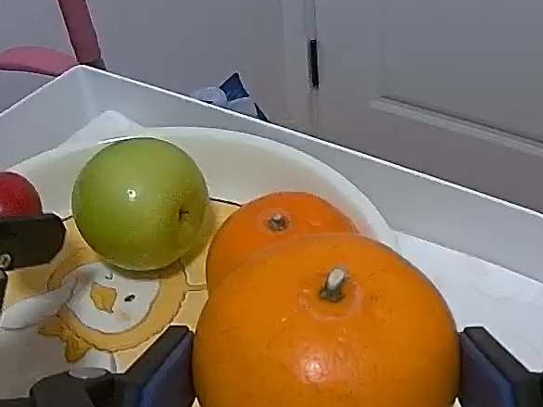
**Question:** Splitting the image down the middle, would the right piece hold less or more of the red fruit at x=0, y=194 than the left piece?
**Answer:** less

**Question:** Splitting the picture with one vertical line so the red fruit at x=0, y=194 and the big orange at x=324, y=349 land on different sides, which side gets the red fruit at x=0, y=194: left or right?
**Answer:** left

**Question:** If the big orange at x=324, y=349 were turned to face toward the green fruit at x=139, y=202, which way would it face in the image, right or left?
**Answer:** left

